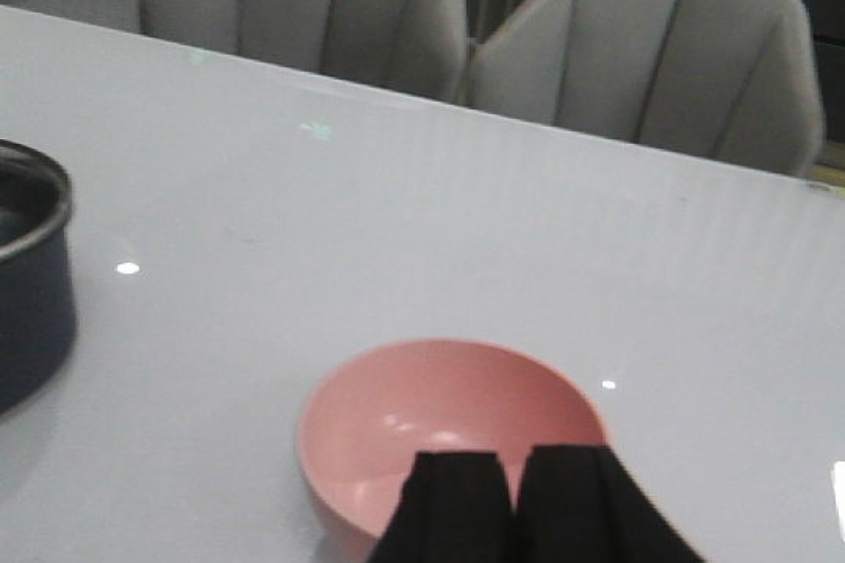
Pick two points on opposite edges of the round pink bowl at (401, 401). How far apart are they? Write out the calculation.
Real size: about 13.2 cm
Opposite edges: (301, 461), (575, 389)
Apparent size = sqrt((575 - 301)^2 + (461 - 389)^2) = 283 px
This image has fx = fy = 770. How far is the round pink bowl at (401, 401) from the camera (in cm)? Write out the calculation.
Depth = focal length * real size / apparent size = 770 * 13.2 / 283 = 35.9 cm
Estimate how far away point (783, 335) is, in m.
0.556
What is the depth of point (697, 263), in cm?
63.5
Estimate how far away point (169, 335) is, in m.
0.456
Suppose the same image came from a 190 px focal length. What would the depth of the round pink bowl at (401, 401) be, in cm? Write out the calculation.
Depth = focal length * real size / apparent size = 190 * 13.2 / 283 = 8.9 cm
